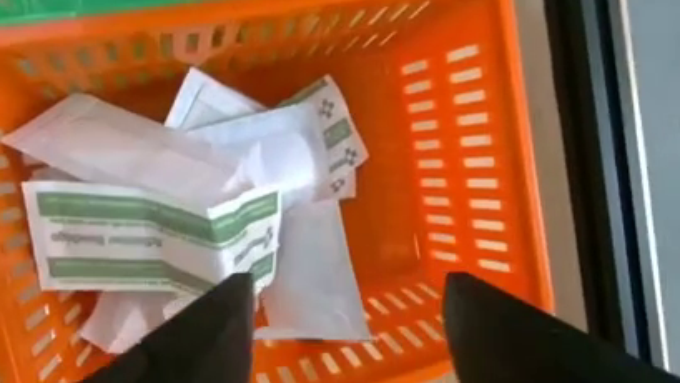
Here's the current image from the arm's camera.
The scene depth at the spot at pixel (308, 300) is 17.3 centimeters.
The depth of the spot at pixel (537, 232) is 16.8 centimeters.
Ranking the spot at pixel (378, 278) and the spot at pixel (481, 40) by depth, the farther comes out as the spot at pixel (378, 278).
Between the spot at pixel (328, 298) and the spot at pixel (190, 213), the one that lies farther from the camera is the spot at pixel (328, 298).
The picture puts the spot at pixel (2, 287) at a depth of 12.4 centimeters.
